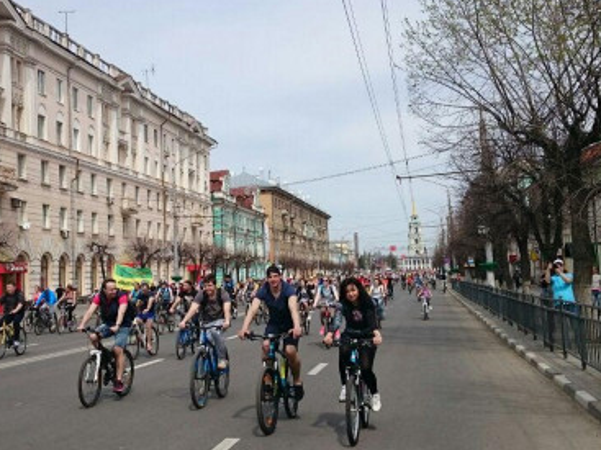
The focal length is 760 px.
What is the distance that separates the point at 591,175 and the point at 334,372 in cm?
912

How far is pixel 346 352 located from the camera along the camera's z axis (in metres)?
7.88

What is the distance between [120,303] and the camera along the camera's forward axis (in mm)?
10339

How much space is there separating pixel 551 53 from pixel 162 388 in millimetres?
10907

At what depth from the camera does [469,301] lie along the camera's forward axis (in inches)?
1797

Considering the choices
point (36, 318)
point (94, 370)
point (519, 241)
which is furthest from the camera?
point (519, 241)

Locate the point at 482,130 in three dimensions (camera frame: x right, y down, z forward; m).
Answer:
(4.61, -2.42, 19.67)

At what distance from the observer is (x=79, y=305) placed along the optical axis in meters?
48.6

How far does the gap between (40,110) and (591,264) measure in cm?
3849

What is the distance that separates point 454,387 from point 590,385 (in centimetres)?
188

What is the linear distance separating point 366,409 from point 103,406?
353 centimetres

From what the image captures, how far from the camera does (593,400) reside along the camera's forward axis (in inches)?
369

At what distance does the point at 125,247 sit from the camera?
196 feet

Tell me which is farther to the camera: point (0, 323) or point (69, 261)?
point (69, 261)

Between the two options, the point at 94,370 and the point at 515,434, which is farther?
the point at 94,370

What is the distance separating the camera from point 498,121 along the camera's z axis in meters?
18.3

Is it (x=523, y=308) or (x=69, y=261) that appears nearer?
(x=523, y=308)

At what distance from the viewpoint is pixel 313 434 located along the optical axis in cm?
791

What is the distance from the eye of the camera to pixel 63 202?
5008cm

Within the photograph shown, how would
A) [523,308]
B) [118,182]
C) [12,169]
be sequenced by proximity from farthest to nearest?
[118,182], [12,169], [523,308]

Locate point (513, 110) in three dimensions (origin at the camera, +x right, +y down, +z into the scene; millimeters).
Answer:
(4990, -2698, 18210)

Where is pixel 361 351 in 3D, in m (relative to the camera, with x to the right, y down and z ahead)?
(0.62, 1.29, 7.85)

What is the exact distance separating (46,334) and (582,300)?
58.3ft
